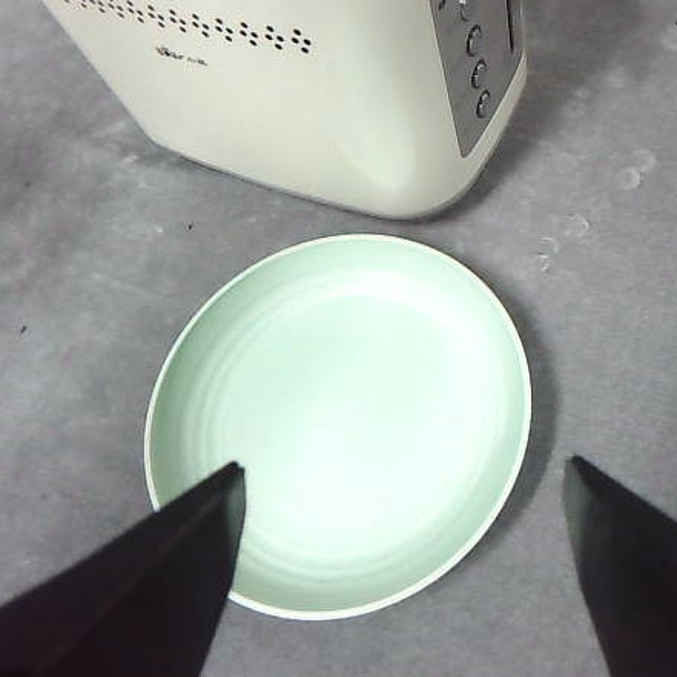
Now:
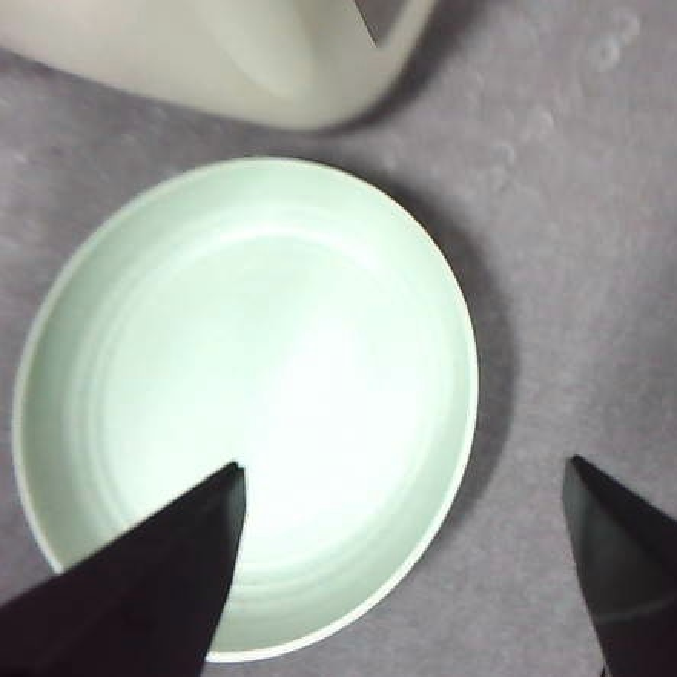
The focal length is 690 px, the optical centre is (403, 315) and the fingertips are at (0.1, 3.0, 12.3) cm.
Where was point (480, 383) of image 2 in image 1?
[532, 412]
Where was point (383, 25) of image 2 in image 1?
[468, 143]
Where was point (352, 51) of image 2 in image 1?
[444, 159]
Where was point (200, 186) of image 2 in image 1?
[313, 251]
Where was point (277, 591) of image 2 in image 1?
[353, 574]
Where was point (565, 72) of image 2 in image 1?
[598, 191]
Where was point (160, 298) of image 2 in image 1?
[270, 338]
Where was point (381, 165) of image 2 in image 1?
[453, 249]
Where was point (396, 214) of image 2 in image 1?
[471, 278]
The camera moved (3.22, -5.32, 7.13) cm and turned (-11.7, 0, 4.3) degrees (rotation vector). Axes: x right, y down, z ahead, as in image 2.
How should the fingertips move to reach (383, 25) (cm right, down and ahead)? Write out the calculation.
In image 1: (468, 143)
Lens distortion: small
With the camera's turn undone = (468, 143) rotated by (11.7, 0, -4.3) degrees = (453, -22)
Shift in x = 453 − 383 = 70 px
Pixels from centre = 453 − 403 = 50 px
Depth = (focal length × move right − pixels from centre × move ahead) ÷ shift = (690 × 3.22 − 50 × 7.13) ÷ 70 = (2221.8 − 356.5) ÷ 70 = 1865.3 ÷ 70 = 26.6 cm
Right of the camera = (x − centre x) × depth ÷ focal length = (383 − 403) × 26.6 ÷ 690 = -0.8 cm
Down from the camera = (y − centre y) × depth ÷ focal length = (25 − 315) × 26.6 ÷ 690 = -11.2 cm
From the fingertips = (right, down, depth) − fingertips = (-0.8, -11.2, 26.6) − (0.1, 3.0, 12.3) = (-0.9, -14.2, 14.3) cm
Between the fingers? no
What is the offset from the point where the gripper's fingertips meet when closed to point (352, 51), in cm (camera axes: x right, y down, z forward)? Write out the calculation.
In image 1: (444, 159)
Lens distortion: small
With the camera's turn undone = (444, 159) rotated by (11.7, 0, -4.3) degrees = (429, -1)
Shift in x = 429 − 352 = 77 px
Pixels from centre = 429 − 403 = 26 px
Depth = (focal length × move right − pixels from centre × move ahead) ÷ shift = (690 × 3.22 − 26 × 7.13) ÷ 77 = (2221.8 − 185.38) ÷ 77 = 2036.42 ÷ 77 = 26.4 cm
Right of the camera = (x − centre x) × depth ÷ focal length = (352 − 403) × 26.4 ÷ 690 = -2.0 cm
Down from the camera = (y − centre y) × depth ÷ focal length = (51 − 315) × 26.4 ÷ 690 = -10.1 cm
From the fingertips = (right, down, depth) − fingertips = (-2.0, -10.1, 26.4) − (0.1, 3.0, 12.3) = (-2.1, -13.1, 14.1) cm
Between the fingers? no
